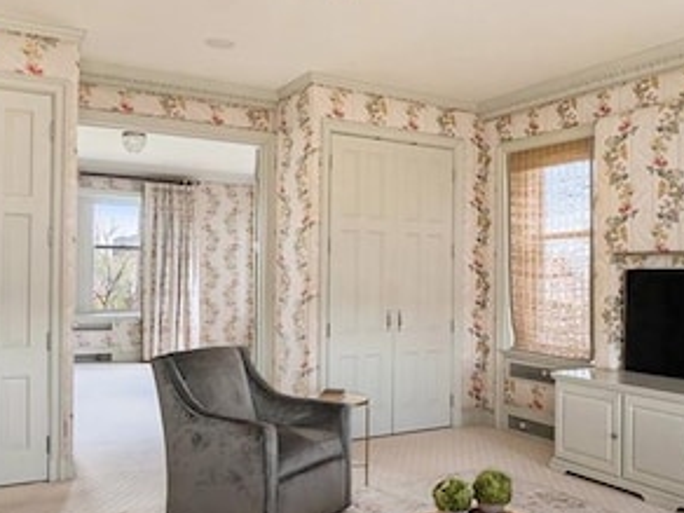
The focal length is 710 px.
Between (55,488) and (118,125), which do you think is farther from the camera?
(118,125)

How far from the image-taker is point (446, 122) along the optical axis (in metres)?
5.91

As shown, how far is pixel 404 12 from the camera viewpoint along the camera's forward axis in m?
3.99

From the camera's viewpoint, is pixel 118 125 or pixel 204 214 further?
pixel 204 214

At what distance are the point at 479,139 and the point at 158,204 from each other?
538 cm

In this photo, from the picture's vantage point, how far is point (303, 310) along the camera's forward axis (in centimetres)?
538

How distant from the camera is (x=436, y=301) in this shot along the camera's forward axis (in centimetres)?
581

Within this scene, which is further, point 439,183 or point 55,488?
point 439,183

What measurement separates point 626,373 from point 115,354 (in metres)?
7.41

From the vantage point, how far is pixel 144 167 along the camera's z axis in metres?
9.66

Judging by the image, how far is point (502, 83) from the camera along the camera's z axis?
17.7ft

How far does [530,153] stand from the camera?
18.7 feet

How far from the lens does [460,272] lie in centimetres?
590

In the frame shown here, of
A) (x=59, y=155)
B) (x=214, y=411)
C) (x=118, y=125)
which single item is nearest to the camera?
(x=214, y=411)

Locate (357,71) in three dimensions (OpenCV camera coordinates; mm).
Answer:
(125, -1335, 5156)

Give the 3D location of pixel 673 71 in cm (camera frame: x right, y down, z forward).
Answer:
(214, -119, 447)

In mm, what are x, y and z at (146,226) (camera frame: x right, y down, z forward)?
(-2662, -407, 9893)

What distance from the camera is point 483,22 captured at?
4108mm

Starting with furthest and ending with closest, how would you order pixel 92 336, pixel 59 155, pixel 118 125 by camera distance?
pixel 92 336, pixel 118 125, pixel 59 155

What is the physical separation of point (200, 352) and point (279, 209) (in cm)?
202

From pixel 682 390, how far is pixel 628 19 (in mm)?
2143

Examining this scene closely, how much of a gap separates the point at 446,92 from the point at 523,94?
613 mm

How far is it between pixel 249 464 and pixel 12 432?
1.83 meters
